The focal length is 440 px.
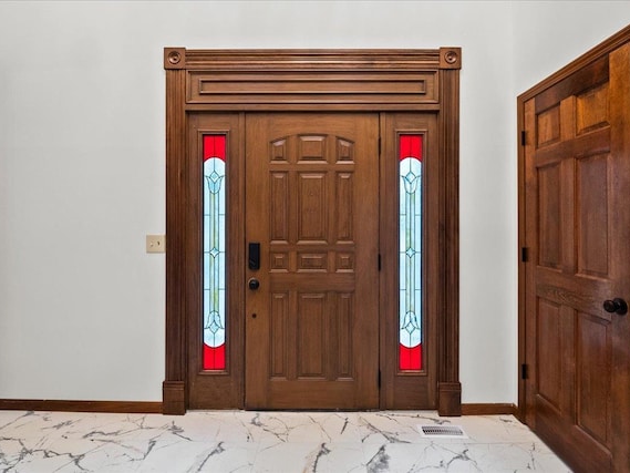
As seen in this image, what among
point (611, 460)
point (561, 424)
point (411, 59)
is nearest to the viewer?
point (611, 460)

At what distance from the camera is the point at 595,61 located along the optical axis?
197 cm

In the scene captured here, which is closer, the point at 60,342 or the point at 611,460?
the point at 611,460

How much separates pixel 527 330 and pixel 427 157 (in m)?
1.20

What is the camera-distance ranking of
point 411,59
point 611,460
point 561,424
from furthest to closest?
point 411,59 > point 561,424 > point 611,460

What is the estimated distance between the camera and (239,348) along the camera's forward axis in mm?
2804

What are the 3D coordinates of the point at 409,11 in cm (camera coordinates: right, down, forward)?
(59, -142, 279)

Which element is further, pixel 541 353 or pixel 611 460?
pixel 541 353

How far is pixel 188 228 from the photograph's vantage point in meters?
2.79

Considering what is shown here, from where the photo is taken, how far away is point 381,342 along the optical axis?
9.22 feet

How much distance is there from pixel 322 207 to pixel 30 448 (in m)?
2.10

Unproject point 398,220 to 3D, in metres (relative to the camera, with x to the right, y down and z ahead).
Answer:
(0.53, -0.10, 2.81)

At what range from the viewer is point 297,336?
9.26 ft

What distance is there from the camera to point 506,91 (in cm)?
279

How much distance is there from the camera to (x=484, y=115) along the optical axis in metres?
2.79

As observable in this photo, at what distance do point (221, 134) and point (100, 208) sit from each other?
908mm

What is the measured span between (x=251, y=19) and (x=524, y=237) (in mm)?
2168

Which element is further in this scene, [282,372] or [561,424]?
[282,372]

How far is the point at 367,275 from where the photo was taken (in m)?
2.81

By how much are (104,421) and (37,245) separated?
1.19 m

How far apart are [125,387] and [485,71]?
304 cm

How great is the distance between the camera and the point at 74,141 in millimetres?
2788

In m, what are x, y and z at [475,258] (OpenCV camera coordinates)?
(1.01, 0.14, 2.79)
